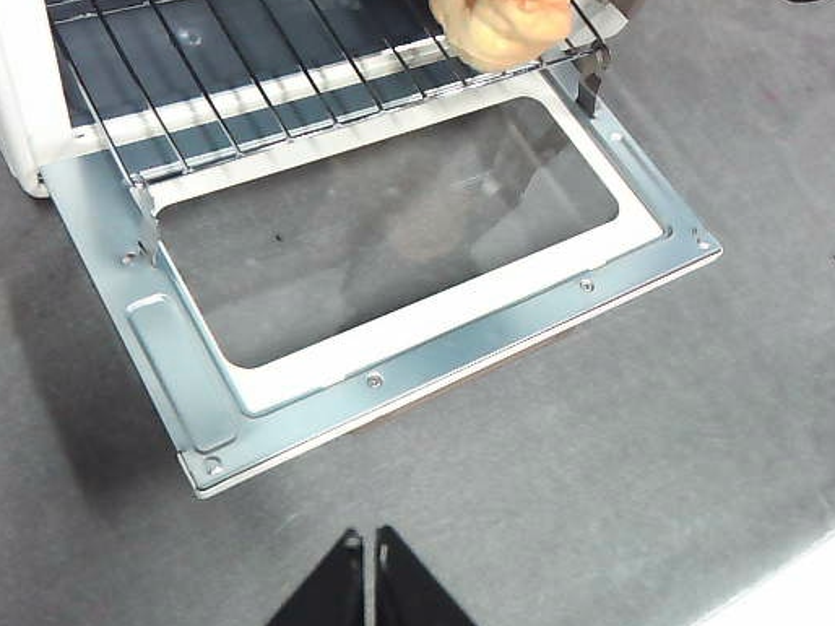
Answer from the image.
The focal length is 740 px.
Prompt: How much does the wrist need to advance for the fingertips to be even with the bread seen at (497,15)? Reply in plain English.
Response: The approach-axis offset between the TCP and the bread seen at (497,15) is 8.9in.

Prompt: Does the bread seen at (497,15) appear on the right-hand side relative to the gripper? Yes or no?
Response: yes

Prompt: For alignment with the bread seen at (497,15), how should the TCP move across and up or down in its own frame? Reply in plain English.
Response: To center the bread seen at (497,15) on the tool axis, the gripper moves 2.1in right and 4.1in up.

